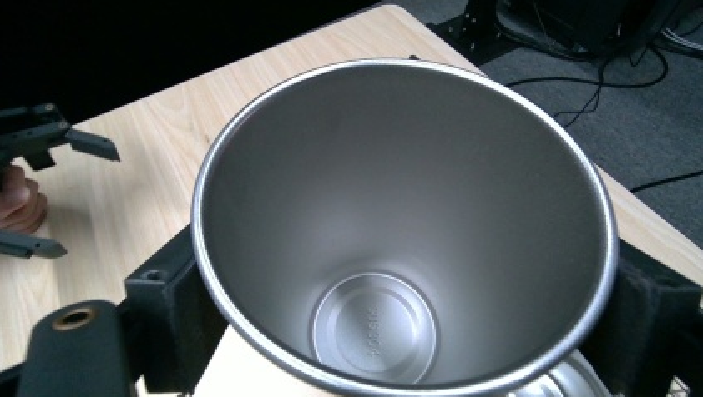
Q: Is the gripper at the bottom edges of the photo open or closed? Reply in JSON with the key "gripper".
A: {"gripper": "open"}
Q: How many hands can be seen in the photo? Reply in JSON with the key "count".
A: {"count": 1}
Q: The spot at pixel (617, 75) — depth? Tell me briefly.
A: Maybe 135.4 cm.
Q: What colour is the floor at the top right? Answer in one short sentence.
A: The floor is grey.
Q: which one is more distant the spot located at (404, 241) or the spot at pixel (523, 169)
Tell me briefly.
A: My answer is the spot located at (404, 241).
Q: What depth would a depth sensor at the camera report for the spot at pixel (433, 49)? Tell me briefly.
A: I'd say 47.9 cm.
